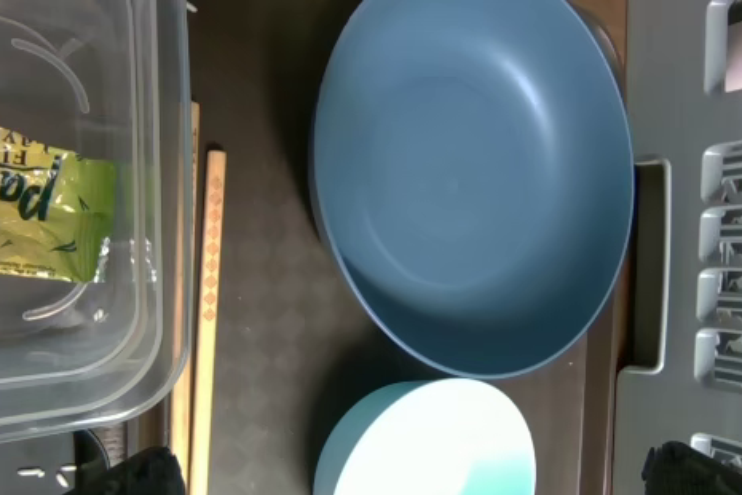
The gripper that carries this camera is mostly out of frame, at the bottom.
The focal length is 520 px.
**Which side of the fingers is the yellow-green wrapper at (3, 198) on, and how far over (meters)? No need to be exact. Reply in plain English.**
The left-right offset of the yellow-green wrapper at (3, 198) with respect to the end effector is 0.13 meters left.

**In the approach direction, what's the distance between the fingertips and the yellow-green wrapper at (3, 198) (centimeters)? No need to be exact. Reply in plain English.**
The fingertips would draw level with the yellow-green wrapper at (3, 198) after a forward move of 9 centimeters.

